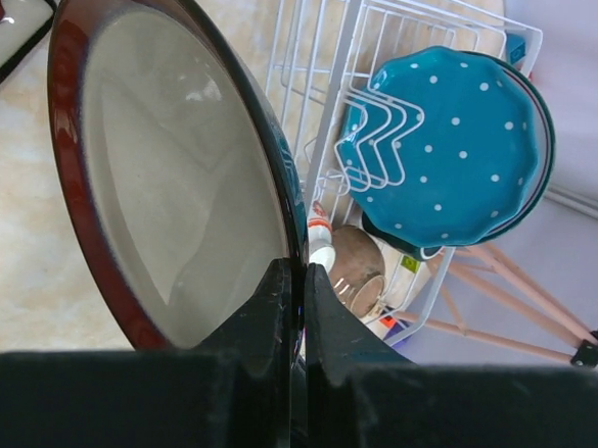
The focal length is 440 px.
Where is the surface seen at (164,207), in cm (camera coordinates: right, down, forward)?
(-6.3, -0.8, 20.7)

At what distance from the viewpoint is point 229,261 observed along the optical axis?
18.6 centimetres

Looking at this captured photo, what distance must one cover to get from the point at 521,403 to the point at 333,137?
0.475m

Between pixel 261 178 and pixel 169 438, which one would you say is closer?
pixel 169 438

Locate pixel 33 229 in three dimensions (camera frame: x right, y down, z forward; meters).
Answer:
(-0.193, 0.004, 0.317)

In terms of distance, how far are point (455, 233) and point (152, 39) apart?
0.366m

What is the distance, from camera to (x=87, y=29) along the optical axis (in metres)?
0.183

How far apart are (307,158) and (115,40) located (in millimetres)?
308

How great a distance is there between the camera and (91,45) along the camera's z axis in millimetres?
187

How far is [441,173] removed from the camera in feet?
1.477

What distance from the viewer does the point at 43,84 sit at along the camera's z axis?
0.911ft

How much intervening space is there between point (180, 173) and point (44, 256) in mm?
206

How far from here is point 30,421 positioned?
0.031 metres

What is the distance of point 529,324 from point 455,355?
14.9cm

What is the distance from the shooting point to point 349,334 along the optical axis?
0.085 m

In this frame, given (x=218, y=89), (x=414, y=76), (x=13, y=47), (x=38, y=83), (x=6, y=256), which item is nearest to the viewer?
(x=218, y=89)

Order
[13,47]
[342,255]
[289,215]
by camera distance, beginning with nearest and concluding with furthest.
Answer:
1. [289,215]
2. [13,47]
3. [342,255]

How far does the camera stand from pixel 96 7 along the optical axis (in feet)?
0.568

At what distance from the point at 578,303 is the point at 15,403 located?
99.2 centimetres

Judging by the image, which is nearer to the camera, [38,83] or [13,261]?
[38,83]

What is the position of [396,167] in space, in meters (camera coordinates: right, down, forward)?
(0.103, -0.060, 0.469)

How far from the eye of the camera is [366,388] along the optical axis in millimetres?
33

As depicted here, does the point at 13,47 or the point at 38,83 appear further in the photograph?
the point at 38,83
